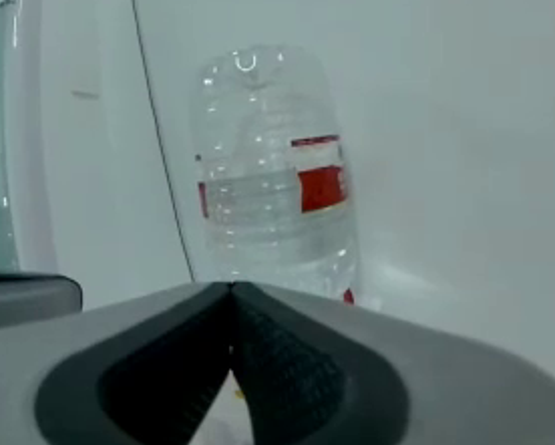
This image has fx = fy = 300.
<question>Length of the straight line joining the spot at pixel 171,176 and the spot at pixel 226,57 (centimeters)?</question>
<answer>approx 43.7 cm</answer>
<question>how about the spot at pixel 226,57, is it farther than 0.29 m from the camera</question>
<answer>yes</answer>
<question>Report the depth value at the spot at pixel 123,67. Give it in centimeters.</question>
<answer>Looks like 75.0 cm.</answer>
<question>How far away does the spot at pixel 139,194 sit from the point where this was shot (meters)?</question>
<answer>The spot at pixel 139,194 sits about 0.825 m away.</answer>
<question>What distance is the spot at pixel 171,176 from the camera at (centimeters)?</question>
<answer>I'd estimate 77.1 cm.</answer>
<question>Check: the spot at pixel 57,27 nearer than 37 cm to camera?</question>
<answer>no</answer>
